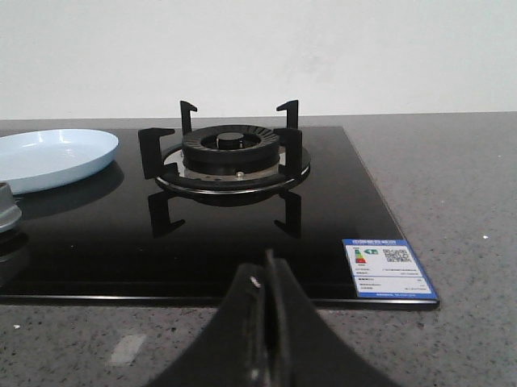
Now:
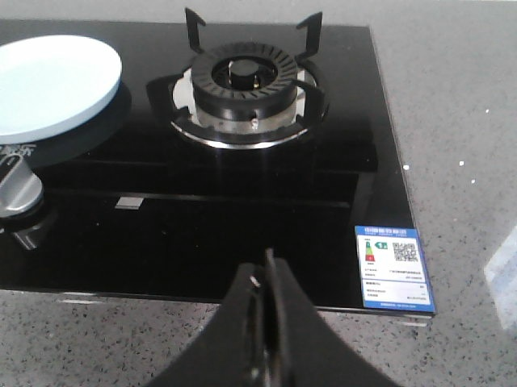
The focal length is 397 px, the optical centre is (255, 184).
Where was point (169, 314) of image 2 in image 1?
[138, 318]
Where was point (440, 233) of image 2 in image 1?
[432, 247]
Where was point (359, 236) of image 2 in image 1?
[347, 246]
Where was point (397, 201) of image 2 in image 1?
[382, 222]
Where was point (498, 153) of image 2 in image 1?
[476, 194]
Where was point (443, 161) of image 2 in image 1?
[424, 200]
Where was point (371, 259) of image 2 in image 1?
[362, 261]
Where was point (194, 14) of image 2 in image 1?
[187, 103]
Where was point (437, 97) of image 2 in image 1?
[410, 164]
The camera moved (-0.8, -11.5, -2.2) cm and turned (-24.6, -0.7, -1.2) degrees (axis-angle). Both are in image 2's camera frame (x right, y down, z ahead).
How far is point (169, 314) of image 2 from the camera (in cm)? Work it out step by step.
Match in image 1: (138, 318)
Lens distortion: small
Without the rotation = (138, 318) rotated by (24.6, 0.7, 1.2) degrees = (148, 140)
Shift in y = 140 - 314 = -174 px
Pixels from centre = 140 - 184 = -44 px
Depth = (focal length * move down - pixels from centre * move ahead) / shift = (397 * (-11.5) - (-44) * (-2.2)) / (-174) = (-4565.5 - 96.8) / (-174) = -4662.3 / (-174) = 26.8 cm
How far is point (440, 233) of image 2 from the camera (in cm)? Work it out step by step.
Match in image 1: (432, 247)
Lens distortion: small
Without the rotation = (432, 247) rotated by (24.6, 0.7, 1.2) degrees = (443, 77)
Shift in y = 77 - 233 = -156 px
Pixels from centre = 77 - 184 = -107 px
Depth = (focal length * move down - pixels from centre * move ahead) / shift = (397 * (-11.5) - (-107) * (-2.2)) / (-156) = (-4565.5 - 235.4) / (-156) = -4800.9 / (-156) = 30.8 cm
